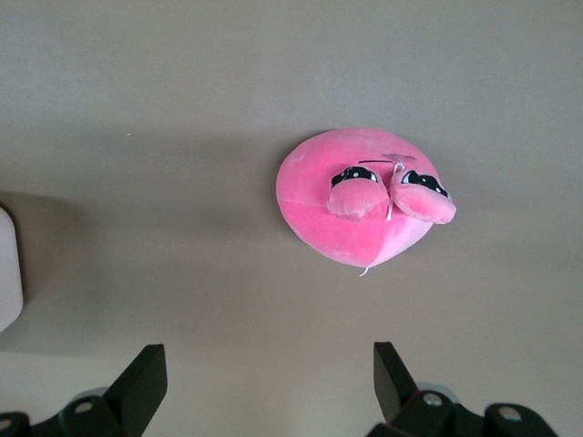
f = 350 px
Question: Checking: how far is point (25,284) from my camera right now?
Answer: By my estimate, point (25,284) is 52.2 centimetres from the camera.

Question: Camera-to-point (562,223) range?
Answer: Point (562,223) sits 48.9 centimetres from the camera.

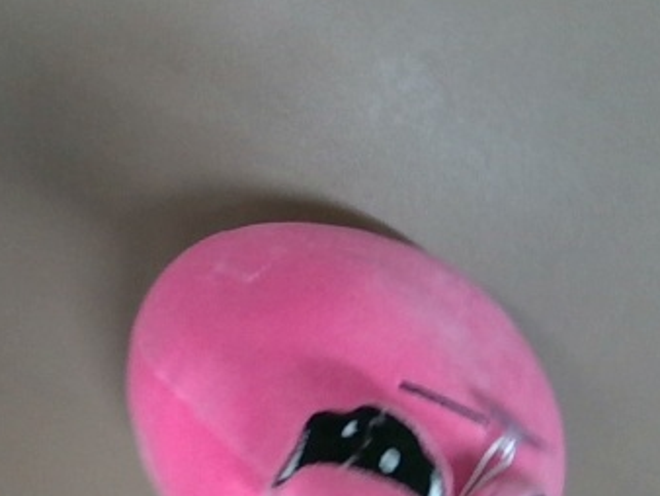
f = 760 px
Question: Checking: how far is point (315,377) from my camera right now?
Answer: By my estimate, point (315,377) is 23.6 centimetres from the camera.

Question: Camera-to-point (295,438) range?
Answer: Point (295,438) sits 22.3 centimetres from the camera.

